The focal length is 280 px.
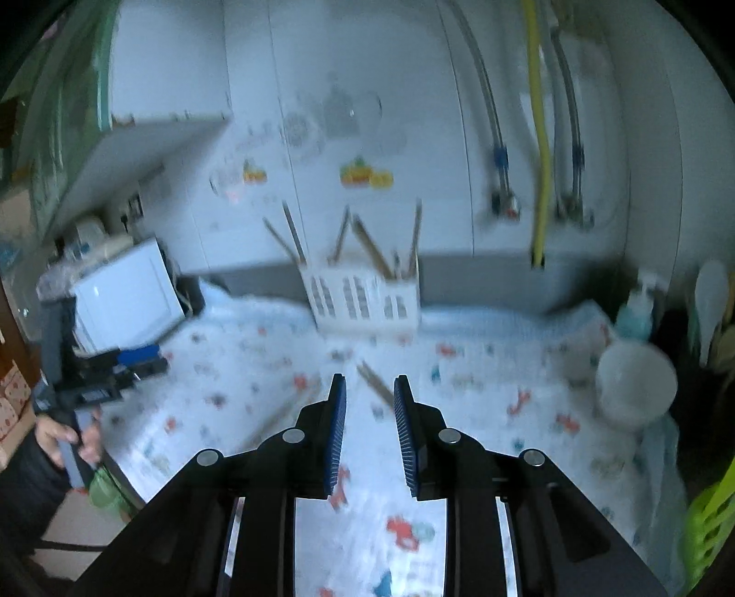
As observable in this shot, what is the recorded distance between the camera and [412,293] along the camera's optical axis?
43.5 centimetres

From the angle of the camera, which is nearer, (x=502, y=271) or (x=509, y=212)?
(x=509, y=212)

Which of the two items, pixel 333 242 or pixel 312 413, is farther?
pixel 333 242

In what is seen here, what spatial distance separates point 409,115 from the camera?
1.277ft

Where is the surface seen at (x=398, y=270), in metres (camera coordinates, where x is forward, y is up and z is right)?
(0.473, 0.071, 0.053)

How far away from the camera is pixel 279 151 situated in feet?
1.572

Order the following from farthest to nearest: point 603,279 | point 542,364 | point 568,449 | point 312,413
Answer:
point 603,279 > point 542,364 > point 568,449 > point 312,413

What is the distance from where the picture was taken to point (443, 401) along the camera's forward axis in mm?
344

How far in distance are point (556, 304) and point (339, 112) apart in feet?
1.757

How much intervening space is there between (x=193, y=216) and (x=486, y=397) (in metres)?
0.766

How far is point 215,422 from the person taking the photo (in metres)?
0.357

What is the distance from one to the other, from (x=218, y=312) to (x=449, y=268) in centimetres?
57.9

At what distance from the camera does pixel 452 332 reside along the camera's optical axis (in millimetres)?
475

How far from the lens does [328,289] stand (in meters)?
0.464

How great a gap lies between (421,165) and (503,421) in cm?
41.3

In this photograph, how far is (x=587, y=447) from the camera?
223 millimetres

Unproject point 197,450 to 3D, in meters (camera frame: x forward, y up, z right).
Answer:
(0.309, -0.192, -0.236)
